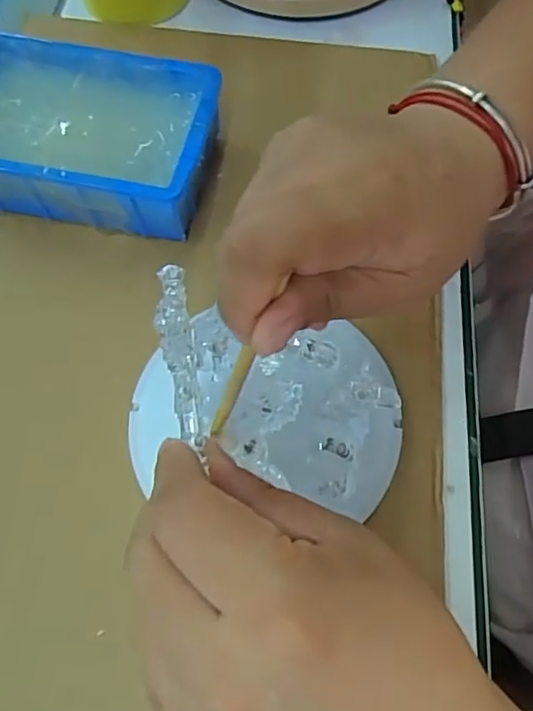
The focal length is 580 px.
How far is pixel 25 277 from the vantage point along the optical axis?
0.339m

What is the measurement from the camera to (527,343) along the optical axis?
1.139 ft

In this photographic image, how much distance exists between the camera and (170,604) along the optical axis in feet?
0.509

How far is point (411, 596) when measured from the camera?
0.161 m

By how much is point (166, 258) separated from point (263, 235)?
0.653 feet

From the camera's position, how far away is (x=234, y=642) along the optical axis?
139 millimetres

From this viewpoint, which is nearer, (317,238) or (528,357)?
(317,238)

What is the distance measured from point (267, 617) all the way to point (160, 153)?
0.263 metres

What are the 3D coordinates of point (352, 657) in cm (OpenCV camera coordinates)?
(2.0, 7.0, 14.2)

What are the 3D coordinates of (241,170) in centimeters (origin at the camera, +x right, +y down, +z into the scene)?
(-1.6, -11.9, 36.1)

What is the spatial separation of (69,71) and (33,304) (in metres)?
0.136

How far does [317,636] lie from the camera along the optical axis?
0.138 m

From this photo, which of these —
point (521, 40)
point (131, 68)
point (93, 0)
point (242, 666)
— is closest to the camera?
point (242, 666)

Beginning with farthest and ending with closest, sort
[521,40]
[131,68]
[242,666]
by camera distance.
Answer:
[131,68]
[521,40]
[242,666]

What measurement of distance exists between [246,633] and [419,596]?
0.180 ft

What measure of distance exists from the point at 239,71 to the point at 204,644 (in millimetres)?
393

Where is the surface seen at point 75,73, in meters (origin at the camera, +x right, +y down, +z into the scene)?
(-0.110, -0.164, 0.327)

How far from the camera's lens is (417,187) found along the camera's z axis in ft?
0.529

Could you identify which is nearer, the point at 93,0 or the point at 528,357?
the point at 528,357

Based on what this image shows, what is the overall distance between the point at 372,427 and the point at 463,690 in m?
0.134

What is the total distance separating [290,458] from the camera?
27.5 cm

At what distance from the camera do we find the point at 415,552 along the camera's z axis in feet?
0.872

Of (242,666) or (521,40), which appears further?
(521,40)
